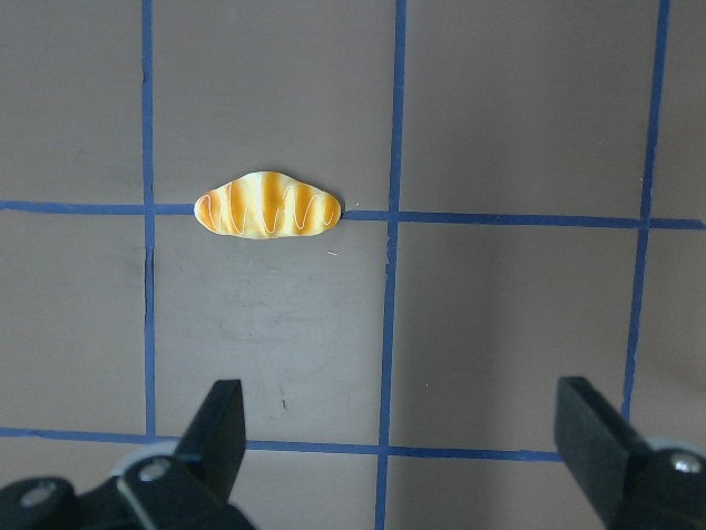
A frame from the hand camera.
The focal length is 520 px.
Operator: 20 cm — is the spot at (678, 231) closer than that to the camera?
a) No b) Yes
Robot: a
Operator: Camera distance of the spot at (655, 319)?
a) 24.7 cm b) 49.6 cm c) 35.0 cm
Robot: b
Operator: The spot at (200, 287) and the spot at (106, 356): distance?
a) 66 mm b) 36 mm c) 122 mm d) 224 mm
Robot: c
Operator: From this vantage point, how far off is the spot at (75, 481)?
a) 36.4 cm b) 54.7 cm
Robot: b
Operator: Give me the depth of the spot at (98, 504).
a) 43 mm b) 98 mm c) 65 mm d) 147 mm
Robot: b
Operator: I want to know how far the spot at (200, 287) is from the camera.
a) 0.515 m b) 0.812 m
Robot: a
